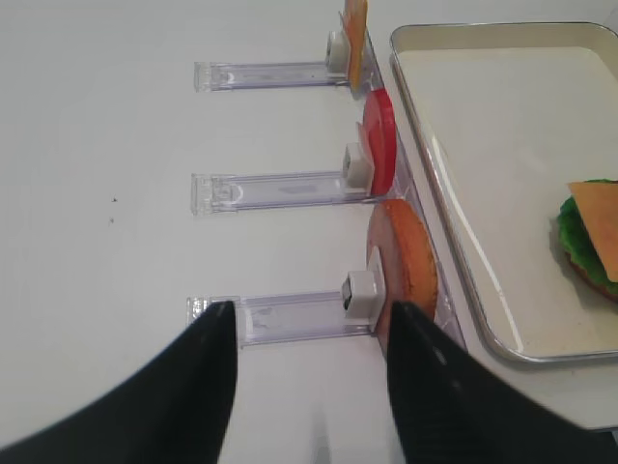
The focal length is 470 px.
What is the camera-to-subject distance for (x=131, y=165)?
1.340 feet

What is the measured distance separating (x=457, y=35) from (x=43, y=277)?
459 mm

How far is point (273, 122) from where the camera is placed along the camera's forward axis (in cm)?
44.8

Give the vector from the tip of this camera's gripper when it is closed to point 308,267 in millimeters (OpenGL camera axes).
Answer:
(-2, -15, -238)

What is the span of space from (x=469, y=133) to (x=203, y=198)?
0.831ft

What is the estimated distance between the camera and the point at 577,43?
1.726 ft

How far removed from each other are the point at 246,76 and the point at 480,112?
0.23m

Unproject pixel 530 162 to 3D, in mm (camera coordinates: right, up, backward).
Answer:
(198, 43, -428)

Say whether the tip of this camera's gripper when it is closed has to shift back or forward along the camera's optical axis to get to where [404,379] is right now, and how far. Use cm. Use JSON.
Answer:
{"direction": "back", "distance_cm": 1.8}

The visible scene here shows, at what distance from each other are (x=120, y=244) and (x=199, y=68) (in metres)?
0.22

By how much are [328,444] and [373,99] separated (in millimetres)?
243

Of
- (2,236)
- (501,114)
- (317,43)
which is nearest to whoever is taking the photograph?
(2,236)

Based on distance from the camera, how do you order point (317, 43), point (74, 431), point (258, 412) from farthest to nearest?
1. point (317, 43)
2. point (258, 412)
3. point (74, 431)

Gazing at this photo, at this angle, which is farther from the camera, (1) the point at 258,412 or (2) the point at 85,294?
(2) the point at 85,294

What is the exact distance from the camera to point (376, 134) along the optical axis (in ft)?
1.18

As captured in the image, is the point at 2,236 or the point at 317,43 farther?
the point at 317,43

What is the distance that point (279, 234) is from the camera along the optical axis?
0.38 m

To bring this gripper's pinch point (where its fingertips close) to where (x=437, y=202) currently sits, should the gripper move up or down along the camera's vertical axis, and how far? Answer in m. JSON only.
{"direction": "up", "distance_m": 0.035}

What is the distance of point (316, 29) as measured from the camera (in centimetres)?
53.6

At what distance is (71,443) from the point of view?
0.201 ft

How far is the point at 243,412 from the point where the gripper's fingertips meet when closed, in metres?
0.21

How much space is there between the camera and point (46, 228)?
368 millimetres

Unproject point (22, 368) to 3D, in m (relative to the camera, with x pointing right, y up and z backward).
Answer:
(-0.184, -0.101, -0.306)

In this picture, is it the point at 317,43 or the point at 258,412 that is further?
the point at 317,43

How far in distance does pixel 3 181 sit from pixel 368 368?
0.33 m

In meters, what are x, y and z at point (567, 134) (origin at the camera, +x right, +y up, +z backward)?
(0.242, 0.071, -0.449)

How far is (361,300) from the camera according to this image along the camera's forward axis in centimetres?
30.3
